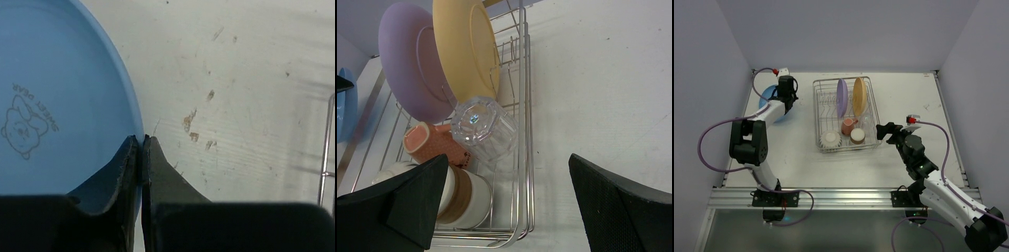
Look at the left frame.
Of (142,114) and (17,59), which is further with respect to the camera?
(142,114)

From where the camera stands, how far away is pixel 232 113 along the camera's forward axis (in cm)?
25.8

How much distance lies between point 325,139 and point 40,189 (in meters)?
0.23

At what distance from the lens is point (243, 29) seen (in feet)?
0.86

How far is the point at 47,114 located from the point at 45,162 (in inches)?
1.30

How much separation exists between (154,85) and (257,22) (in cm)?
10.8

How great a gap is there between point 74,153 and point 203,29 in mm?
153

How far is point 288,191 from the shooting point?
10.14 inches

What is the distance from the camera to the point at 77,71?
0.594 feet

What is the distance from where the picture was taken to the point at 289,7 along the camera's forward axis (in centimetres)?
26.7

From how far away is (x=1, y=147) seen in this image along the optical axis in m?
0.21

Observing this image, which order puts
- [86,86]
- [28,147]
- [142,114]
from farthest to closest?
[142,114] > [28,147] > [86,86]

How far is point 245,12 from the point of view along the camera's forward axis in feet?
0.87

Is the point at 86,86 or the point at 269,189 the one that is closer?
the point at 86,86

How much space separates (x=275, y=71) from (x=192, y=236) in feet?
0.83

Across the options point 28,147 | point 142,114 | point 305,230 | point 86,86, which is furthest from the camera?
point 142,114

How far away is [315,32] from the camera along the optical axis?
0.877 ft

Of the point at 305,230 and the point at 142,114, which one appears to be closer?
the point at 305,230

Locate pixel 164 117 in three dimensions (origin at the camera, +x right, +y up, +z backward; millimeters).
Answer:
(-3, 8, -254)

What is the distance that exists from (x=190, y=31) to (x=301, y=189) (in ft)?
0.54

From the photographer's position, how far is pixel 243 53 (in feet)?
0.86

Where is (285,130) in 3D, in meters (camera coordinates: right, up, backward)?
(0.101, -0.004, -0.260)

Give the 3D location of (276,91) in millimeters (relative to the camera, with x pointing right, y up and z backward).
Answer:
(94, 30, -262)
